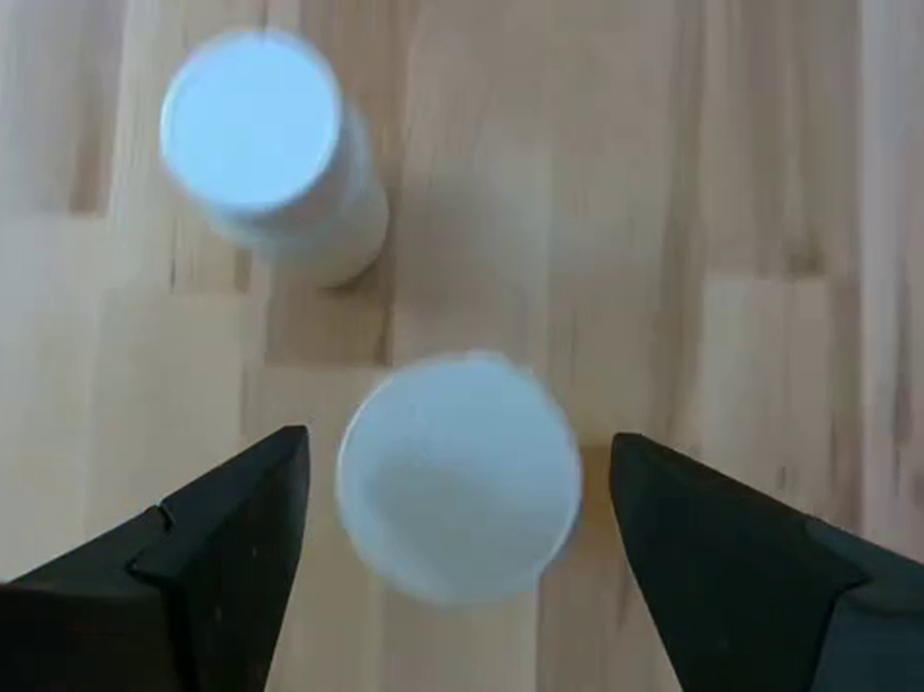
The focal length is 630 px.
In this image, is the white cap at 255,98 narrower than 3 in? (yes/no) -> yes
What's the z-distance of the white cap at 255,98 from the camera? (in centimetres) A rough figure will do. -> Estimated at 12 cm.
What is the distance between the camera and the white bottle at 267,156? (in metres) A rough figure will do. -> Somewhere near 0.12 m.
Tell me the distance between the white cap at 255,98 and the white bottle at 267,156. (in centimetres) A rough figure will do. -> Around 1 cm.
